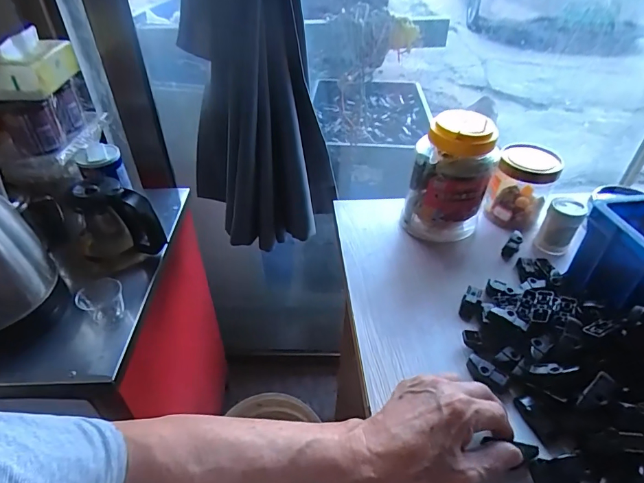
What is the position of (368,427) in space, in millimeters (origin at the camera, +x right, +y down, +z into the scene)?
(39, 159, 340)

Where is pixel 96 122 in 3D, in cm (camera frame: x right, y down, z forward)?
(-36.8, -19.4, 65.1)

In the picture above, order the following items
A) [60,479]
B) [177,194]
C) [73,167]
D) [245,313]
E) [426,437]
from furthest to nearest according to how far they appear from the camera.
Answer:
[245,313] → [177,194] → [73,167] → [426,437] → [60,479]

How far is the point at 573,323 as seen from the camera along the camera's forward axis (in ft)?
1.340

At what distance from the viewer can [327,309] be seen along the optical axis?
1.416 metres

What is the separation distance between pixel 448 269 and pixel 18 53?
65.2cm

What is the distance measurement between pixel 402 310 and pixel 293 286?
2.913 feet

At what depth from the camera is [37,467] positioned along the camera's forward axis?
257 mm

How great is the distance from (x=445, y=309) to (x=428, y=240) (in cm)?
12.7

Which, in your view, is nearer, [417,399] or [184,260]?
[417,399]

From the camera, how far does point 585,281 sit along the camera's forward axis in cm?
47.6

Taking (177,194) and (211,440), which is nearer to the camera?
(211,440)

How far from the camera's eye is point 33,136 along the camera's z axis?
0.553 metres

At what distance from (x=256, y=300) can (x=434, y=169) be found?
37.79 inches

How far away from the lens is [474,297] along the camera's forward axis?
492 mm

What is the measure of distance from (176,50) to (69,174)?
382 mm

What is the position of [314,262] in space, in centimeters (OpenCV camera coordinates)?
(-2.6, 6.8, 129.5)

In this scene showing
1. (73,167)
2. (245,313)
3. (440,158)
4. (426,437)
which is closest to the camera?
(426,437)

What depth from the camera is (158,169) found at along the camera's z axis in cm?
82.1

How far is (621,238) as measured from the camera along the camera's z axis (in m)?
0.429

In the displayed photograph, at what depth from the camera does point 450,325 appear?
18.94 inches

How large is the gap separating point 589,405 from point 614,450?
3.7 centimetres

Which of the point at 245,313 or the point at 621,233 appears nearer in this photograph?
the point at 621,233
